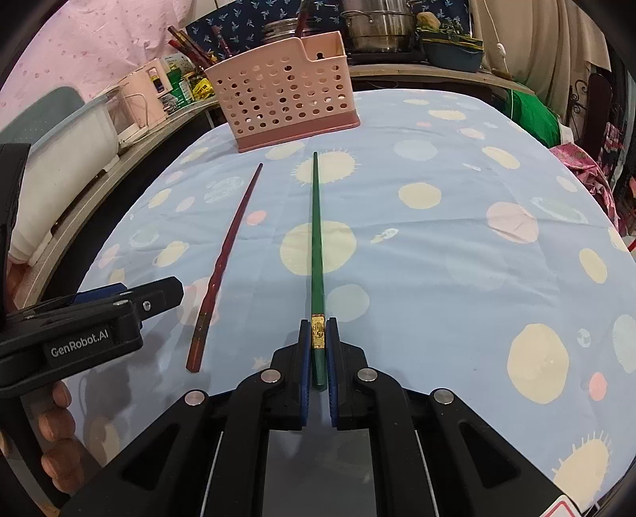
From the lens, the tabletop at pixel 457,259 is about 0.136 m away.
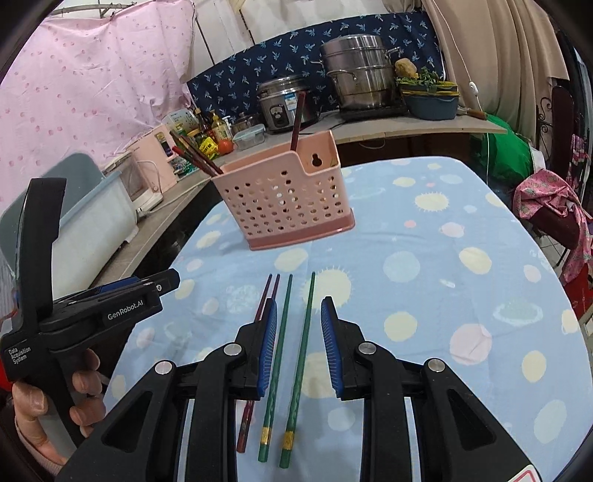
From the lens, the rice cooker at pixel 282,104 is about 0.839 m away.
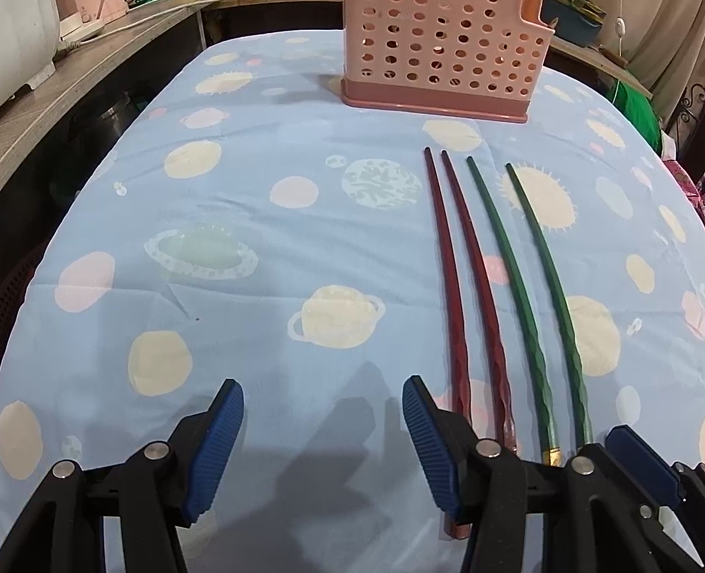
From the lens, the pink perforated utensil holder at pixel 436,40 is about 0.210 m away.
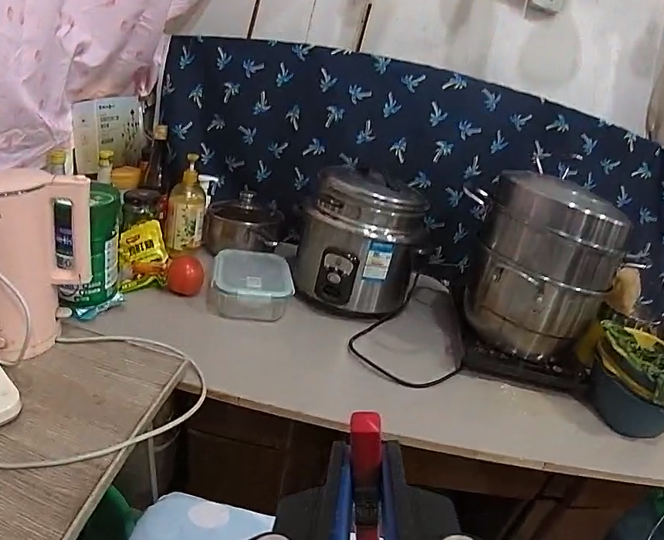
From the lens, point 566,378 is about 0.812 m away.
